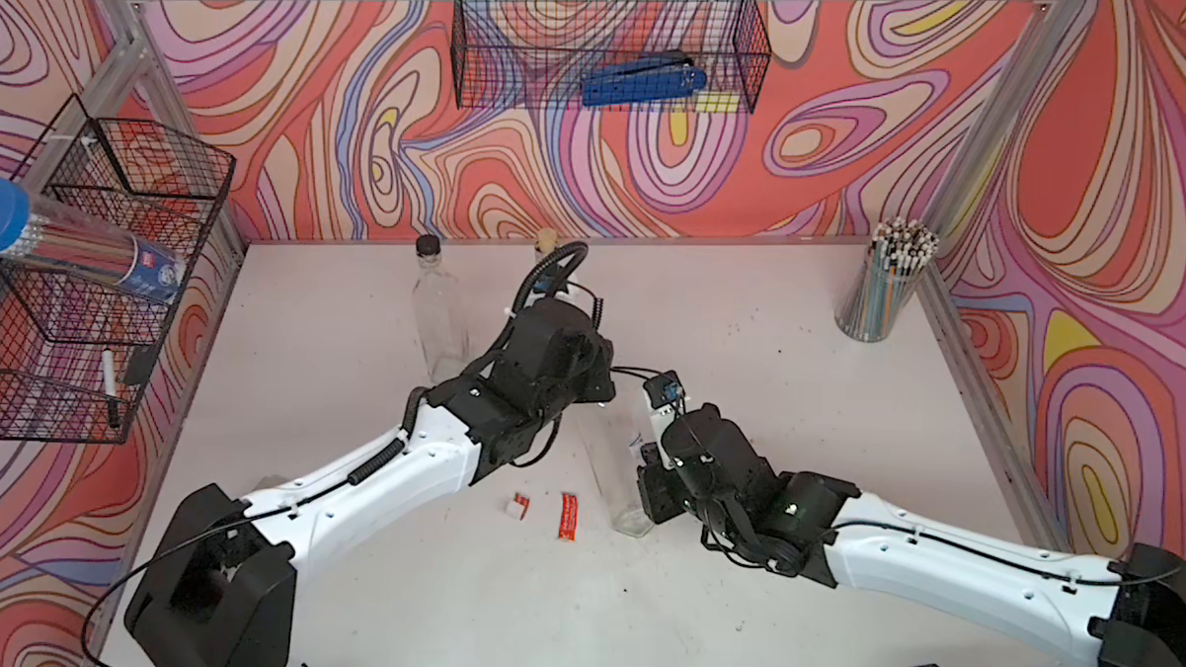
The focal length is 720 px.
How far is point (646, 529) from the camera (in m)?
0.88
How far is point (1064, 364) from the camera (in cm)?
94.5
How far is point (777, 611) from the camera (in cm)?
85.3
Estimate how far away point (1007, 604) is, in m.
0.47
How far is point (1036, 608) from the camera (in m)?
0.46
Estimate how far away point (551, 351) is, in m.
0.62
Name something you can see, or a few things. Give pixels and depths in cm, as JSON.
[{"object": "metal cup with pencils", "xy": [897, 253], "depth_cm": 97.0}, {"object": "blue tool in basket", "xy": [652, 80], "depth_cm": 82.8}]
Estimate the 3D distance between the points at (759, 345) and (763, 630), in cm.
43.2
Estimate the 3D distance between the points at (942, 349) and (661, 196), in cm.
49.4
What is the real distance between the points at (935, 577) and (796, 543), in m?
0.10
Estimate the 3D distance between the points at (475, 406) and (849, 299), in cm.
70.7
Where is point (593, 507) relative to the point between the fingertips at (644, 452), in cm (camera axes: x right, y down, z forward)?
-5.3, 8.8, 9.1
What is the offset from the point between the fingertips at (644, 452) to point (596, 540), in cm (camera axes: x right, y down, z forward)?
-5.1, 12.2, 6.6
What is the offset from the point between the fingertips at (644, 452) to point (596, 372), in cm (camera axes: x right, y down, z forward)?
-6.1, -10.1, -9.7
